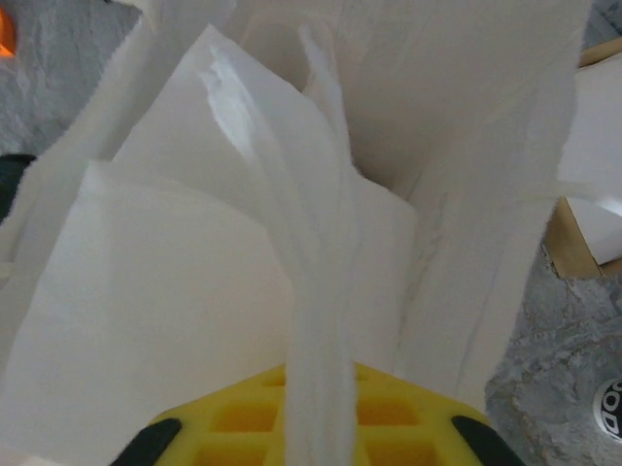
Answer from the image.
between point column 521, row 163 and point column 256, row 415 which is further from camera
Point column 521, row 163.

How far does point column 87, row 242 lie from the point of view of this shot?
10.1 centimetres.

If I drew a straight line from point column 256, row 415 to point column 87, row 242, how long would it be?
6.6 centimetres.

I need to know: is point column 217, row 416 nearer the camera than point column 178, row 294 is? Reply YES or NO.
YES.

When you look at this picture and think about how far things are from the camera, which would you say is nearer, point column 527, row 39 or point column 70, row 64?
Point column 527, row 39.

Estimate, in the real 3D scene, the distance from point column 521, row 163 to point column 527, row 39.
3.9 centimetres.

